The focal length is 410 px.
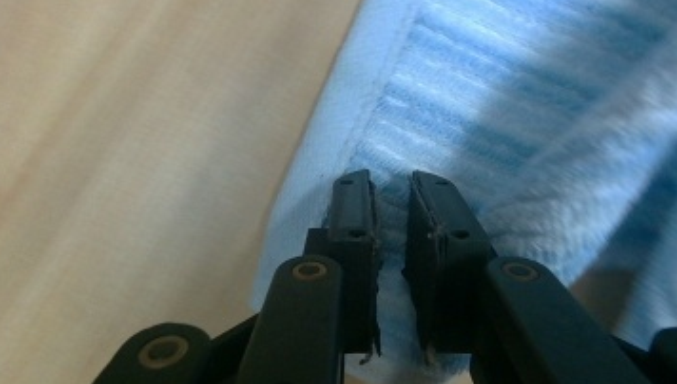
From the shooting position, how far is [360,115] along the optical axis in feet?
0.323

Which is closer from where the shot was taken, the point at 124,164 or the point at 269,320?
the point at 269,320

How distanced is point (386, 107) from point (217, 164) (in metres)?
0.052

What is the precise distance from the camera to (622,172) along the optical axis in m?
0.090

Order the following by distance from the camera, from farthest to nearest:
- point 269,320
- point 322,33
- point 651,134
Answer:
point 322,33 > point 651,134 > point 269,320

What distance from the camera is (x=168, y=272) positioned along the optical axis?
0.123 m

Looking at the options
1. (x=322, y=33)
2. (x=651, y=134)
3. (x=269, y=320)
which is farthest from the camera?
(x=322, y=33)

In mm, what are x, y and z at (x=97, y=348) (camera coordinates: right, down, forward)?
(-74, 48, 128)

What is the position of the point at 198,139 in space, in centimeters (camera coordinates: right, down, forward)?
(-4.0, -1.5, 11.9)

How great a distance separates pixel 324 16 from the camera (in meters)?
0.112

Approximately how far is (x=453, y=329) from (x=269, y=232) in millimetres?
51

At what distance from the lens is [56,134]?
0.123m

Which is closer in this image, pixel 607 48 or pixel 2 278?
pixel 607 48

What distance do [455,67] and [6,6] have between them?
12.7 centimetres

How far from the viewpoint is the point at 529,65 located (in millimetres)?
98

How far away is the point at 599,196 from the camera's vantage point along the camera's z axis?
9.1 cm

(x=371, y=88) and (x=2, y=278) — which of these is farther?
(x=2, y=278)

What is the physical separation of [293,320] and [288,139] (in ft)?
0.208

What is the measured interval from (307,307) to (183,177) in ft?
0.238

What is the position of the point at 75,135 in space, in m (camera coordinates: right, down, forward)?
(-0.077, -0.016, 0.123)

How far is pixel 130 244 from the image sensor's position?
0.124 m

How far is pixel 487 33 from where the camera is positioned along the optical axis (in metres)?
0.096

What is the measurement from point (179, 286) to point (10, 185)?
0.196 feet
